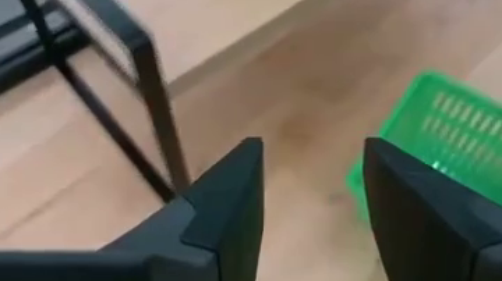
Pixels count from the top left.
Give the distance from the end effector fingertips to the green basket located at (480, 142).
(A) 25 cm
(B) 47 cm
A
